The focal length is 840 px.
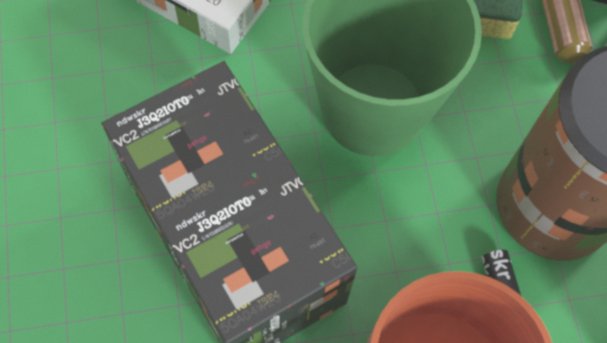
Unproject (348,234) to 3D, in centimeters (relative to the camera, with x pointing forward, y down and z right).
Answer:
(45.8, 3.5, 2.5)

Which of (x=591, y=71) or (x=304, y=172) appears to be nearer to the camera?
(x=591, y=71)

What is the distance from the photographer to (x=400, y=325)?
0.435 meters

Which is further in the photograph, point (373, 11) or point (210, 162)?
point (373, 11)

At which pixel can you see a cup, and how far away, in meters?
[387, 56], 0.486 meters

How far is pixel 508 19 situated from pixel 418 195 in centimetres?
11.7

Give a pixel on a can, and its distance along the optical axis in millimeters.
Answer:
(573, 163), 359 millimeters

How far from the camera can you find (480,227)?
1.513 feet

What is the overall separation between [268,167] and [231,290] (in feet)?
0.200

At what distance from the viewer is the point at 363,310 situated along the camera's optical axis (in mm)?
442

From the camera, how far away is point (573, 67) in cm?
36.5

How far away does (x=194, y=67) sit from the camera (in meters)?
0.495

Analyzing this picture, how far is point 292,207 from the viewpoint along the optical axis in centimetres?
38.6

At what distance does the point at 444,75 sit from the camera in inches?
17.56

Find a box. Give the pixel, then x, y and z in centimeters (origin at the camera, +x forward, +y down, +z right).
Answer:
(231, 212), at (38.4, 1.9, -3.3)

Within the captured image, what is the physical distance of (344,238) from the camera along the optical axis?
457mm

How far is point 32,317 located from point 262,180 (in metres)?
0.150

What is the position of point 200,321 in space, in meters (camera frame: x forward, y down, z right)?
(0.438, 0.079, -0.054)

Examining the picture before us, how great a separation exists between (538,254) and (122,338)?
22.4 cm

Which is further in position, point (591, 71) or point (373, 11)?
point (373, 11)
